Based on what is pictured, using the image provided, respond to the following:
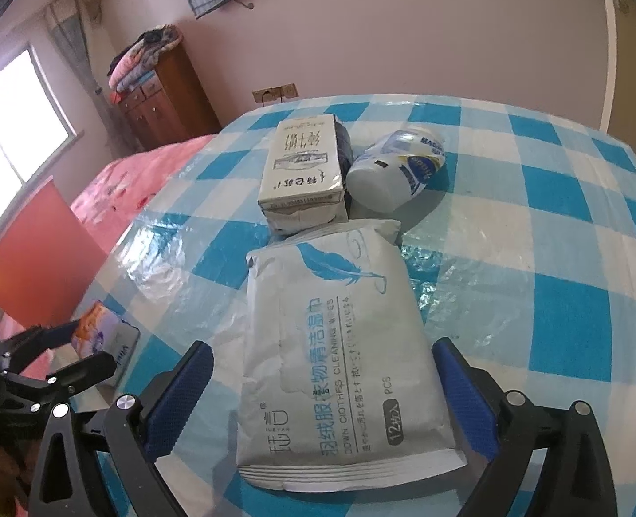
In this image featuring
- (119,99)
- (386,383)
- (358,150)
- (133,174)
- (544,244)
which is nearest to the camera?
(386,383)

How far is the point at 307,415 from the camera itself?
92 mm

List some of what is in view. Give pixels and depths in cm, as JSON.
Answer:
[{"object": "milk carton", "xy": [305, 173], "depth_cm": 17.4}, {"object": "white bottle", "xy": [396, 168], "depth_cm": 15.4}, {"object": "wooden cabinet", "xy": [167, 102], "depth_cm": 150.1}]

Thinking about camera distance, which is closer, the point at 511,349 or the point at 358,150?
the point at 511,349

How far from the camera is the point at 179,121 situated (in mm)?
1627

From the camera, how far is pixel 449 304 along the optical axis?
0.412ft

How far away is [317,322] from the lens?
0.377 ft

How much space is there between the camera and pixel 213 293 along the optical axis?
0.583 feet

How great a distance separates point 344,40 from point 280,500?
4.930 feet

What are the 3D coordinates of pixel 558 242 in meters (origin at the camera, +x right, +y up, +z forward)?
(0.150, 0.011, 0.122)

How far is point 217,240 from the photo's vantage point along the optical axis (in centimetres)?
21.2

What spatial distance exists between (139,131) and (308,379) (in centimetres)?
276.5

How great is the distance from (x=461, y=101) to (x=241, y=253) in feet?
0.988

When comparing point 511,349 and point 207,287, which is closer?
point 511,349

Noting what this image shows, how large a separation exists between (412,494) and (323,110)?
0.384m

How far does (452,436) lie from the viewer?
3.03 inches

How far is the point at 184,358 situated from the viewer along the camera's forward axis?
9.0cm

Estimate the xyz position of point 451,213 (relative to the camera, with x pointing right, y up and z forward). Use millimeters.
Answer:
(86, 30, 161)
